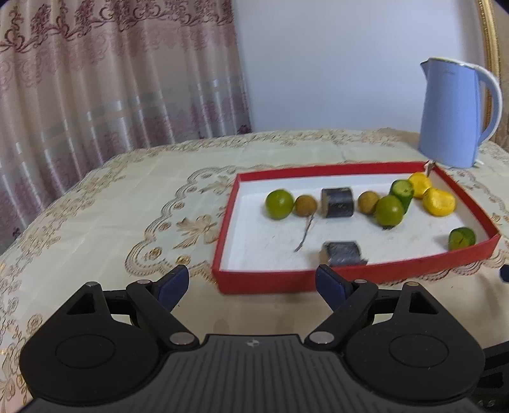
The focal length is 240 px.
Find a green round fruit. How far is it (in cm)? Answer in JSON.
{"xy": [278, 201], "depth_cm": 27.3}
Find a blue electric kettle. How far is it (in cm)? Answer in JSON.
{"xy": [451, 137], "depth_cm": 34.1}
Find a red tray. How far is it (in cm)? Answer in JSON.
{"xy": [235, 280], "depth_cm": 18.8}
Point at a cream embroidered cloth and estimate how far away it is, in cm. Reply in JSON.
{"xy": [147, 213], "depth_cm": 34.7}
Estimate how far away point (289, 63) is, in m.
1.064
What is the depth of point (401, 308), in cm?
6.8
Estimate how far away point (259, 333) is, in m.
0.168
